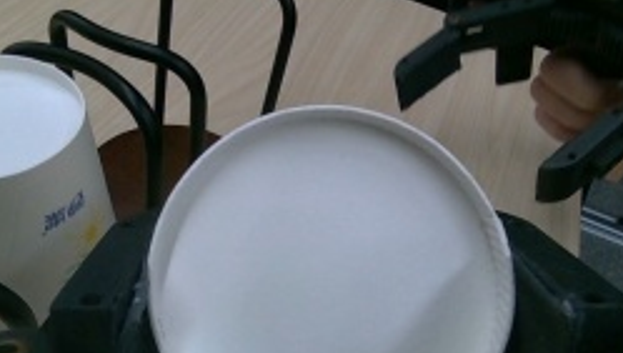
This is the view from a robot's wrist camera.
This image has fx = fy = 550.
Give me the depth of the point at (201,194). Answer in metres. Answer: About 0.08 metres
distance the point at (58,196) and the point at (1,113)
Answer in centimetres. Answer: About 3 centimetres
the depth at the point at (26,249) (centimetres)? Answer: About 15 centimetres
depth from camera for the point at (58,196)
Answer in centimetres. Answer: About 15 centimetres
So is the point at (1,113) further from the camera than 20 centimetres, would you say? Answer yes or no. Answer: No
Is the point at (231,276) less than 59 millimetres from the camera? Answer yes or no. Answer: No
